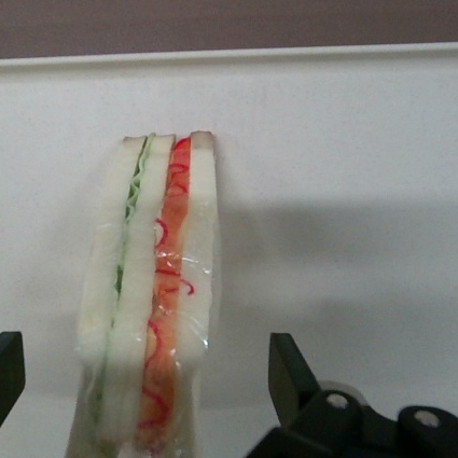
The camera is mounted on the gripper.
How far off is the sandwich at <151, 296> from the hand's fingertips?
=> Approx. 3.1 centimetres
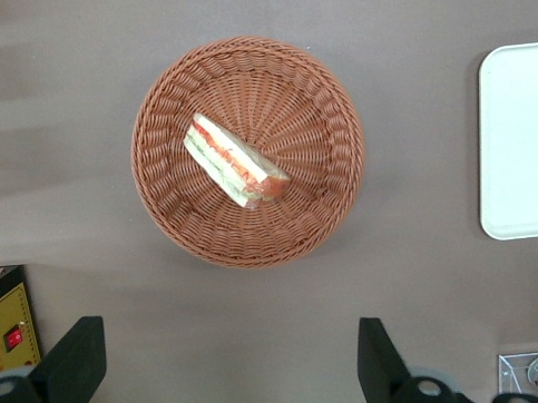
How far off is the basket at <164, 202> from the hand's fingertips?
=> Approx. 43.0 centimetres
